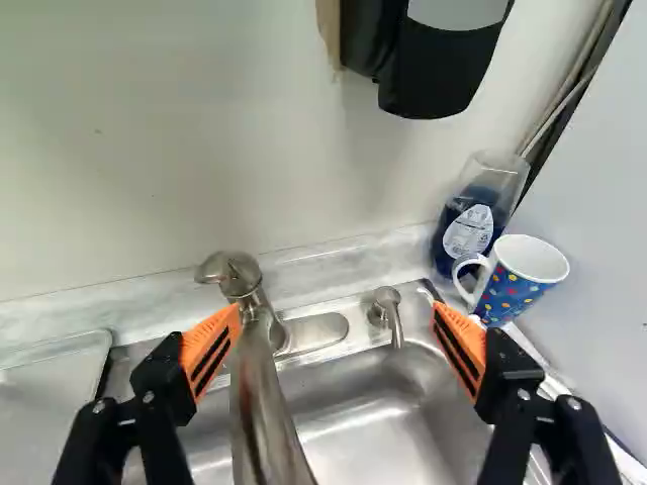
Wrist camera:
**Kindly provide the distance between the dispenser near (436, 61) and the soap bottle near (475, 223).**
23.9 centimeters.

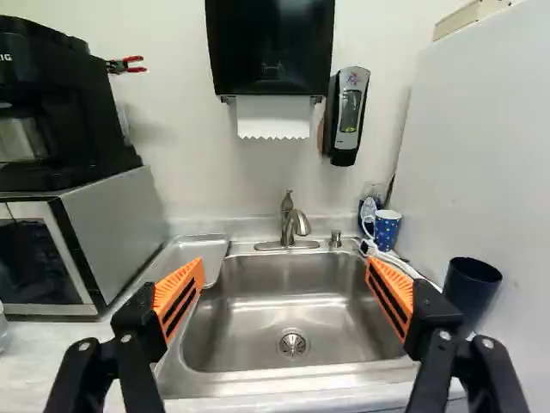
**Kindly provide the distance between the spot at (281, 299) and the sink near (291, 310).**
5.5 centimeters.

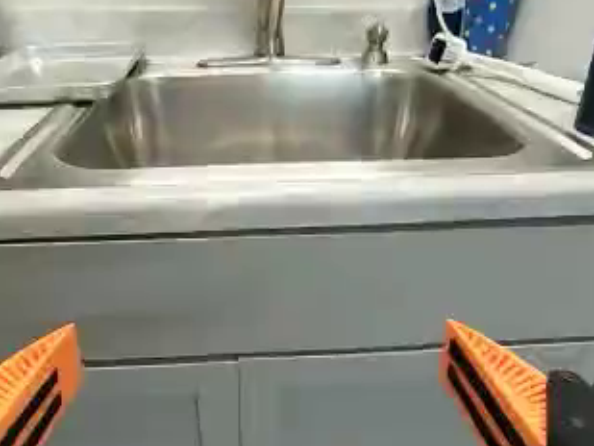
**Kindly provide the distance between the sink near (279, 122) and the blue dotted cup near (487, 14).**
38.4 centimeters.

